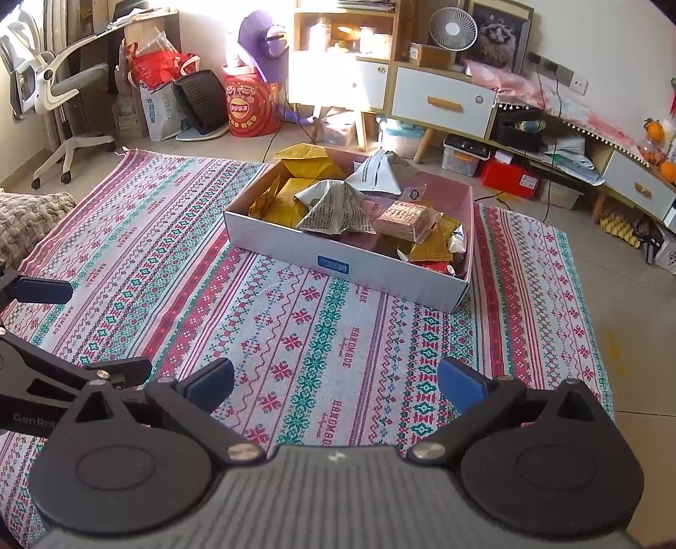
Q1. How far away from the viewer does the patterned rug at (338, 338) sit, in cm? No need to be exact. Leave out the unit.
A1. 27

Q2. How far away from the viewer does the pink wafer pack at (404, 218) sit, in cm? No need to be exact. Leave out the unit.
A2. 29

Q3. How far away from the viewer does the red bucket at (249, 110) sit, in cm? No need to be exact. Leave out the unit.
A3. 121

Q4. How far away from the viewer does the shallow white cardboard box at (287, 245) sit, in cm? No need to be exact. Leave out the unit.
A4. 31

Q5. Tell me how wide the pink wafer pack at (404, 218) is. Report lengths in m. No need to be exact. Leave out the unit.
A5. 0.05

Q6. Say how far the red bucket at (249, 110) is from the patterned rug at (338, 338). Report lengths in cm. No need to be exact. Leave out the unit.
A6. 131

